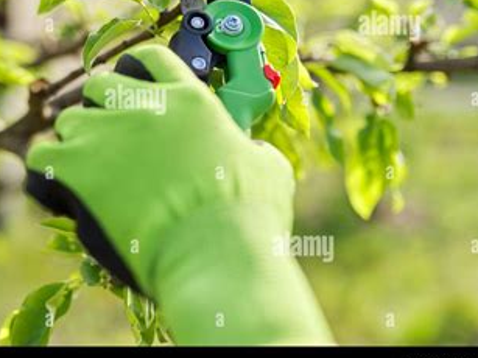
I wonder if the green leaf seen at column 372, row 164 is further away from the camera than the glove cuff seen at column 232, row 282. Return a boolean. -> true
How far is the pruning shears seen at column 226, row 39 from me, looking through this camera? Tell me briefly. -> 837 mm or so.
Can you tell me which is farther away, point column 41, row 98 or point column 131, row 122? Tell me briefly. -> Point column 41, row 98 is further away.
